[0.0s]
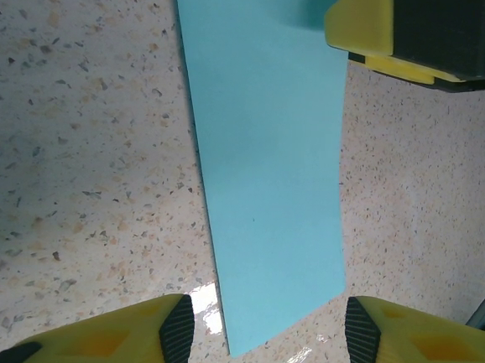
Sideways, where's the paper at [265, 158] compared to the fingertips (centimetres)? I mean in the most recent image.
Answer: left by 0.3
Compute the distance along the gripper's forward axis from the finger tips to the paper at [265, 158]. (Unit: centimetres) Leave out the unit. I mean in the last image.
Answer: 10.3
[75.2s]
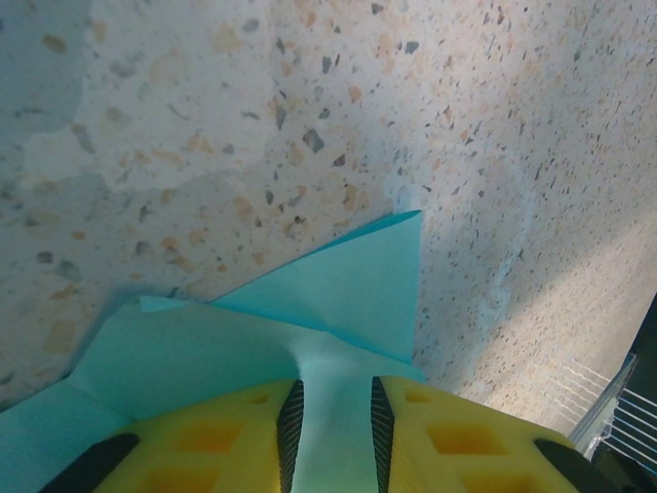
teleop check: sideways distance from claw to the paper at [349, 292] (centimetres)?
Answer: right by 0.3
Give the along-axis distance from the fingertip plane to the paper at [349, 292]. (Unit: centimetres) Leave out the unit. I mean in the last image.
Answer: 0.8
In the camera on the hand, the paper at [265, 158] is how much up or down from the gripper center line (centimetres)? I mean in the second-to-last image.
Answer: up by 0.6
